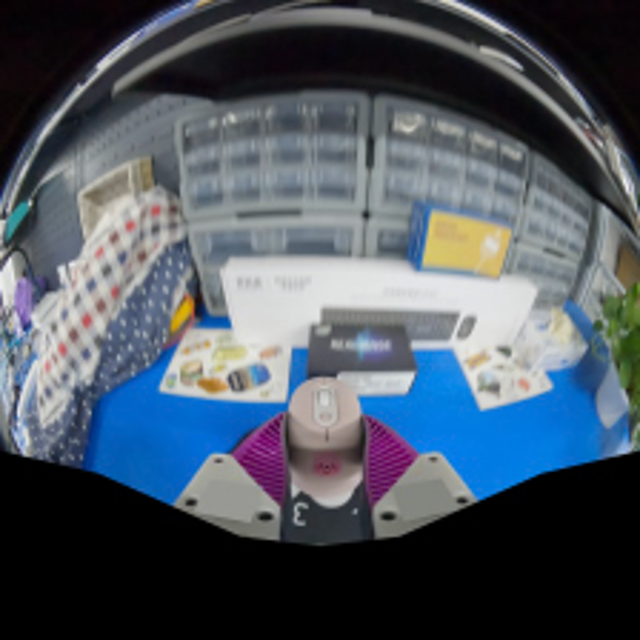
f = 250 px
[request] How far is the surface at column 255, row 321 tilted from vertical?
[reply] 1 deg
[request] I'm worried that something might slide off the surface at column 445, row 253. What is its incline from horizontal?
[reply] 89 deg
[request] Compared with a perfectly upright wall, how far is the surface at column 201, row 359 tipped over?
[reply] 90 deg
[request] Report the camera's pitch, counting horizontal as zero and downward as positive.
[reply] 38 deg
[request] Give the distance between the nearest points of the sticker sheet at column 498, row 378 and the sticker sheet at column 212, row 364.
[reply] 28.0 centimetres
